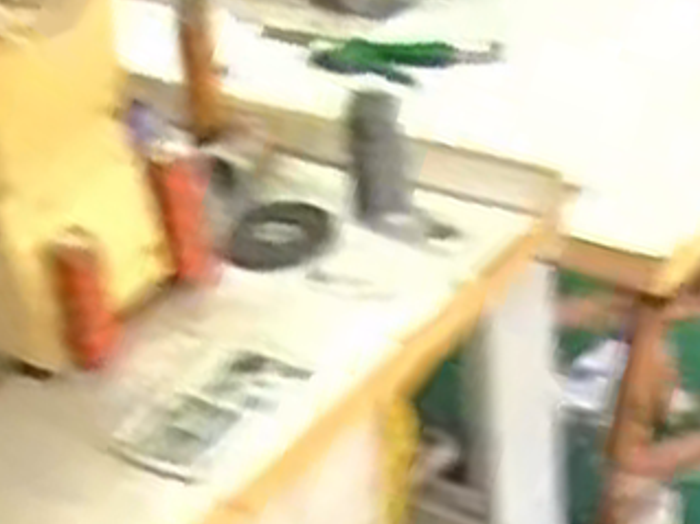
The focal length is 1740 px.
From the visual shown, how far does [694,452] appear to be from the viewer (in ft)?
6.128

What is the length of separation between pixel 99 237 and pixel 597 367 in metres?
1.018

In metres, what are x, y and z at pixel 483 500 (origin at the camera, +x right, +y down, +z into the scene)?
(0.165, 0.296, 2.185)

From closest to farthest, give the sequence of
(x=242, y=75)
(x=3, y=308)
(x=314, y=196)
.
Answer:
(x=3, y=308)
(x=314, y=196)
(x=242, y=75)

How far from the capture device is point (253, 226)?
1355 mm

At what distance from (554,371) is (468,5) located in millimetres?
512

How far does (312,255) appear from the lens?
1.338m

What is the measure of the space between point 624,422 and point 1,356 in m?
0.843

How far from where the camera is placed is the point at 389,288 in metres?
1.277

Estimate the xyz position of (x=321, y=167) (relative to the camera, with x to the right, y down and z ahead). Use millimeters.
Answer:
(-24, -77, 1419)

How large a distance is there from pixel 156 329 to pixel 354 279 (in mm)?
155

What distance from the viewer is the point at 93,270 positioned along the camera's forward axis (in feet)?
3.983

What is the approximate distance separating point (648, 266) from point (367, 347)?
0.785 feet

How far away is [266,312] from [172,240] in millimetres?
93

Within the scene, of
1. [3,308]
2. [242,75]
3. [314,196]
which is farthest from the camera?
[242,75]

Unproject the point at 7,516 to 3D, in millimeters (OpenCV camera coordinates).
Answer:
(-218, 162, 1107)

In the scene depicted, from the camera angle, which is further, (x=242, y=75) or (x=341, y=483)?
(x=242, y=75)

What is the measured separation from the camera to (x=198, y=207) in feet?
4.355

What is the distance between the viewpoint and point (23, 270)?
1190mm

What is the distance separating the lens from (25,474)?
3.748 feet

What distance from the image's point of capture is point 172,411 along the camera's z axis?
1191 mm
